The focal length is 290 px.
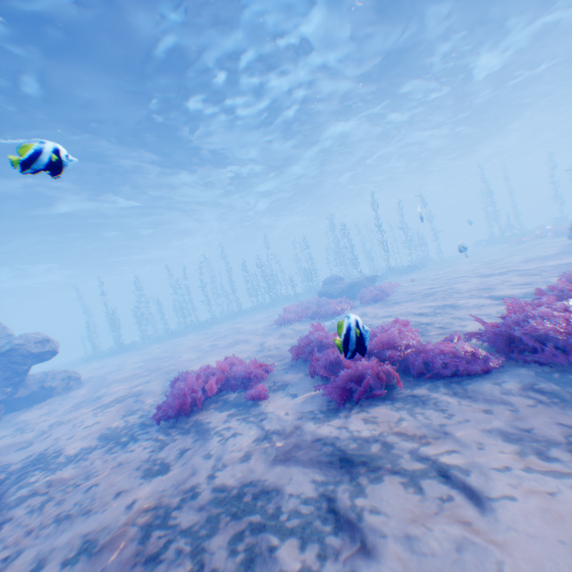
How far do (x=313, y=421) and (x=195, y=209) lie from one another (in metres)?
31.3

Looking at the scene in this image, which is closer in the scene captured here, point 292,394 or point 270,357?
point 292,394

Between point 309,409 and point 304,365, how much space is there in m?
2.38

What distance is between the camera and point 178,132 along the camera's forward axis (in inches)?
688

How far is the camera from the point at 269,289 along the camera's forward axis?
99.2ft

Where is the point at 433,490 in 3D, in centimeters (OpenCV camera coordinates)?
(126, 175, 246)

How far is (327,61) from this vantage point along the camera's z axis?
49.3ft

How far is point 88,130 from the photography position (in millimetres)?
15148

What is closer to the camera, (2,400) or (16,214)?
(2,400)

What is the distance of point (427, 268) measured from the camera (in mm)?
24953

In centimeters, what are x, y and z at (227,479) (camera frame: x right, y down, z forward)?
(-70, 230, 340)

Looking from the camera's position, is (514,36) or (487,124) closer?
(514,36)

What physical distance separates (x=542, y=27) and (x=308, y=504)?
27318mm

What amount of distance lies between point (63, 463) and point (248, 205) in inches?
1298

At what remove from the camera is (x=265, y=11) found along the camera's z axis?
1138cm

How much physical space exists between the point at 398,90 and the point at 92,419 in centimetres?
2437

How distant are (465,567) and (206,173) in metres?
26.0

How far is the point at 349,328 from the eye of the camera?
11.1 feet

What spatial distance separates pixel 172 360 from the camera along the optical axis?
13.6 m

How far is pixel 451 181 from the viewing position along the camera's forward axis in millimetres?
57031

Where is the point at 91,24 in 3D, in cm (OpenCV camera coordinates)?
(-686, -923, 1009)

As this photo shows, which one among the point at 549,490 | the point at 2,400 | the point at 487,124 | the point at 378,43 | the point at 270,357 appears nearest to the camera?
the point at 549,490

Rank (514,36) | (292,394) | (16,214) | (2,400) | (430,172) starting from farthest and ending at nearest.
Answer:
(430,172) > (16,214) > (514,36) > (2,400) > (292,394)
